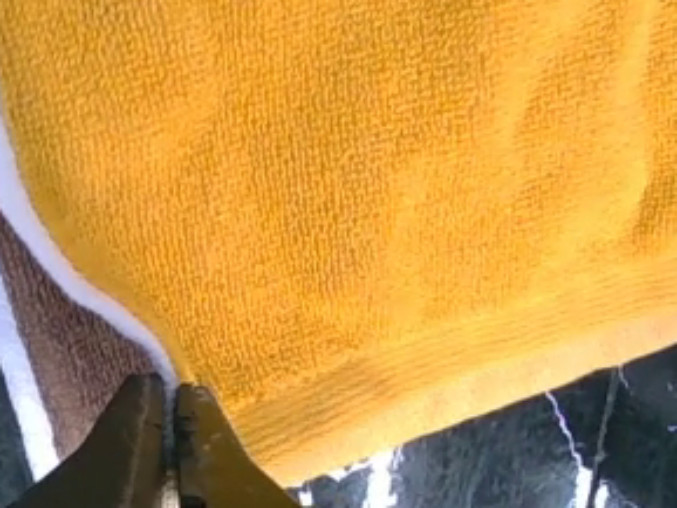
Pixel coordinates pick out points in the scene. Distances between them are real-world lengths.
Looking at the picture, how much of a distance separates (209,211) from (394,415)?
6.5 cm

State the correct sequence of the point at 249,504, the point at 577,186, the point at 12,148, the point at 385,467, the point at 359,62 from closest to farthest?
1. the point at 249,504
2. the point at 12,148
3. the point at 359,62
4. the point at 577,186
5. the point at 385,467

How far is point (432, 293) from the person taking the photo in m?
0.19

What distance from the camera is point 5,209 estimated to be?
14.4cm

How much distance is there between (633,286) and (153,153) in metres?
0.12

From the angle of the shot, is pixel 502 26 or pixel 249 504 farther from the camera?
pixel 502 26

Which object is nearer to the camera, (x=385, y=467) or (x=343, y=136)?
(x=343, y=136)

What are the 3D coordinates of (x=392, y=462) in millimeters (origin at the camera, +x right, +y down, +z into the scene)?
(12, 48, 211)

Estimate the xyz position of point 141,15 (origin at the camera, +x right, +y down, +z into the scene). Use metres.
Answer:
(-0.031, -0.037, 0.141)

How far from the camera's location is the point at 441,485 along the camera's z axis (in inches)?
8.75

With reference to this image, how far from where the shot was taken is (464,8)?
16.4cm

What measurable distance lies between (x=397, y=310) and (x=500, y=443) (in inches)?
2.36

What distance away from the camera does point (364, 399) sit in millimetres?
190

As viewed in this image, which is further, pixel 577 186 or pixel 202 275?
pixel 577 186

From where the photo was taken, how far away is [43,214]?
0.480 ft

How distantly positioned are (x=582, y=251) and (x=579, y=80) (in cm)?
3.7

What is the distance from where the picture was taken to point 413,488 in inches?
8.58

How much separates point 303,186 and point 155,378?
0.04 metres

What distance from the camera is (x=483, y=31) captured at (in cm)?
16.7

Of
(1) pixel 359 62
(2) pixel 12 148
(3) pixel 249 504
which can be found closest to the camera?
(3) pixel 249 504

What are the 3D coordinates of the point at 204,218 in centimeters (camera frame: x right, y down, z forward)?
(-2.4, -0.6, 15.9)

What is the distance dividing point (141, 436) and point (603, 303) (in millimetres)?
123

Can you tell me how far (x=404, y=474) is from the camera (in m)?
0.21
